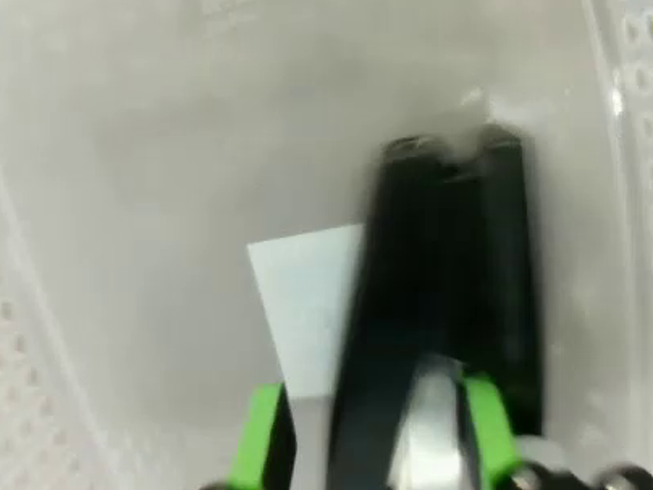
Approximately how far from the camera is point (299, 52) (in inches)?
5.77

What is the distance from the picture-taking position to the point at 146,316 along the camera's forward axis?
17.5cm

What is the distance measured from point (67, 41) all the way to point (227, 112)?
54 millimetres

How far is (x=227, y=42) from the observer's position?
0.148 m

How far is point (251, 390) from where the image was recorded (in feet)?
0.582

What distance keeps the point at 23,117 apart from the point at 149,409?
0.338ft

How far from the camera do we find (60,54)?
153mm

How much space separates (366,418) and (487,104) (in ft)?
0.280

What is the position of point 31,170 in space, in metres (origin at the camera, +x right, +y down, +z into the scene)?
(-0.091, -0.023, 0.165)

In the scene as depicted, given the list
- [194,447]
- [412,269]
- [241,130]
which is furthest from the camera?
[194,447]

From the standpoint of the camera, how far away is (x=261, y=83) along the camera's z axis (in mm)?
150

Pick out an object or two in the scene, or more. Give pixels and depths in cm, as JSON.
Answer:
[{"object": "black stapler", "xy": [437, 340], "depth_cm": 13.5}, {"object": "little white label", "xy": [303, 298], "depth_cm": 16.6}]

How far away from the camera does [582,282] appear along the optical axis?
6.10 inches

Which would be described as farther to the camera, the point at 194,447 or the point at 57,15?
the point at 194,447

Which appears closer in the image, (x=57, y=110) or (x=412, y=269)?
(x=412, y=269)

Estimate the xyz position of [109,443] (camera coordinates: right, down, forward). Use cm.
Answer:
(-7.7, 7.1, 19.1)

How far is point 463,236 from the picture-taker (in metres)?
0.130

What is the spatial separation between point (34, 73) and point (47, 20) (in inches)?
0.65
